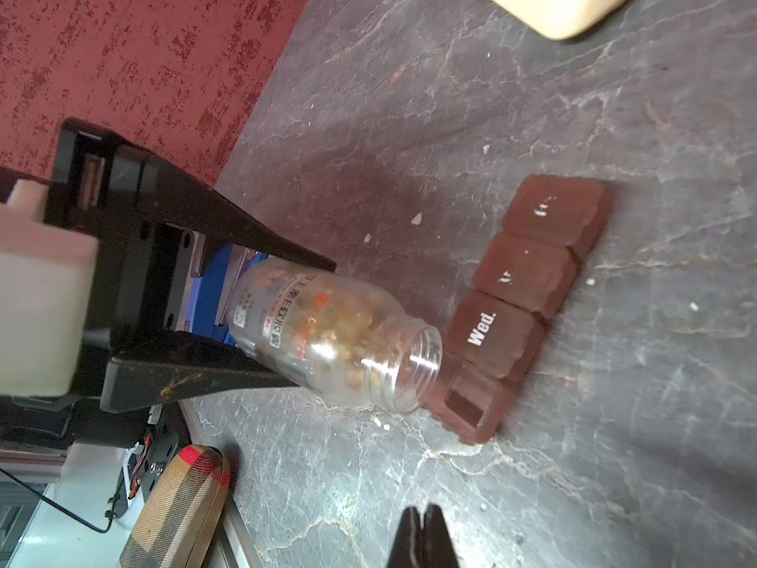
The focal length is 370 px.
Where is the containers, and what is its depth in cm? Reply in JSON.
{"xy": [517, 278], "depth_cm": 15.9}
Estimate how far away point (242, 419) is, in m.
0.311
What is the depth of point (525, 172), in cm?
20.5
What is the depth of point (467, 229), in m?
0.219
